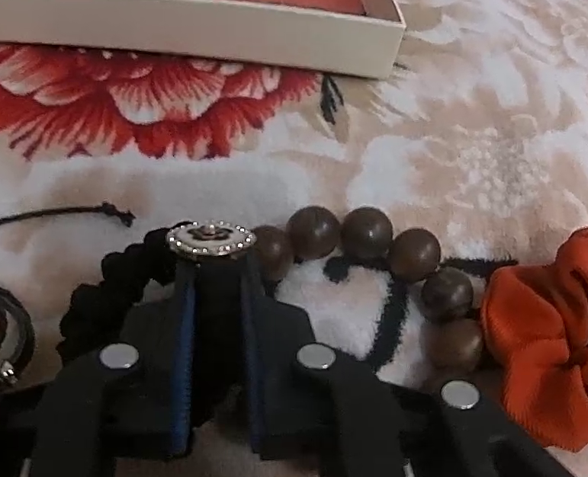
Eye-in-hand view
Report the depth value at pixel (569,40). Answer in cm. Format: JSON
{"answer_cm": 30.4}
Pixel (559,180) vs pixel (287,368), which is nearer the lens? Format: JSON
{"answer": "pixel (287,368)"}
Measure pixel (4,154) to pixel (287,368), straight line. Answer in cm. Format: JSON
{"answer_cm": 15.4}
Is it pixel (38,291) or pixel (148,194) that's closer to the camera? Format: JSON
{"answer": "pixel (38,291)"}
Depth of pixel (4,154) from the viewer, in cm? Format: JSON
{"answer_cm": 16.6}
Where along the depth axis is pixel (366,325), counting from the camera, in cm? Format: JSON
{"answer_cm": 15.6}
